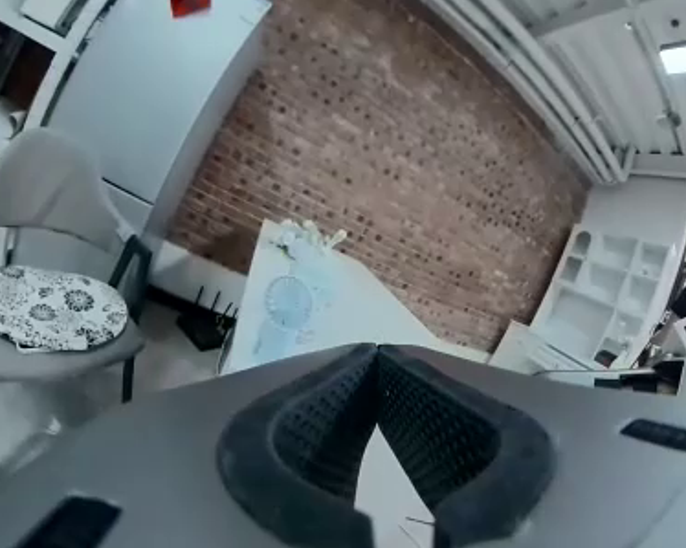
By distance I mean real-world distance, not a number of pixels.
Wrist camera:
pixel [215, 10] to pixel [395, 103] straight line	1.20 m.
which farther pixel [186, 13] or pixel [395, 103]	Pixel [395, 103].
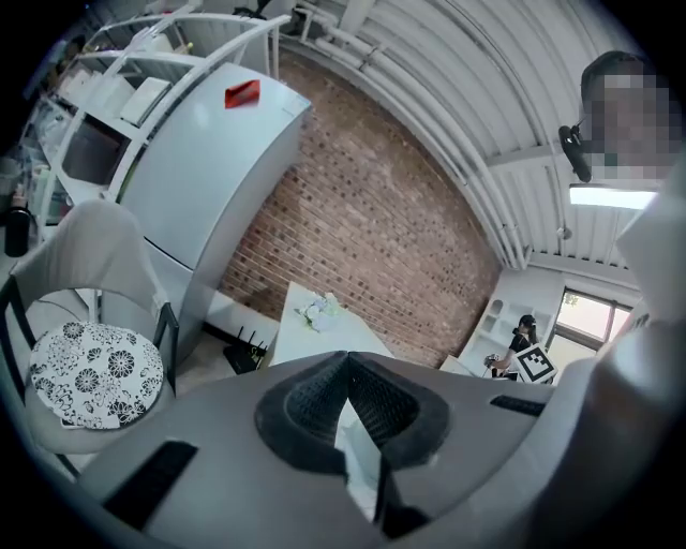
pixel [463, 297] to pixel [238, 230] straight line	2.61 m.
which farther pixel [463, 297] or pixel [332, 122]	Pixel [463, 297].
